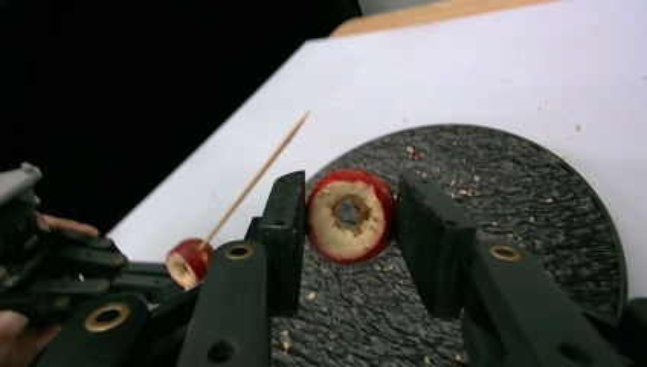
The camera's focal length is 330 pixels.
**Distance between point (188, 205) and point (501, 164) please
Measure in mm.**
356 millimeters

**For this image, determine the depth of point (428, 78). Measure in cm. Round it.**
33 centimeters

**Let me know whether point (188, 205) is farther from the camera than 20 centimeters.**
yes

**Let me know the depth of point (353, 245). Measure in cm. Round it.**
10 centimeters

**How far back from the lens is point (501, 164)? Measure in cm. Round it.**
20 centimeters

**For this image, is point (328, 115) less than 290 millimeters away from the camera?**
no

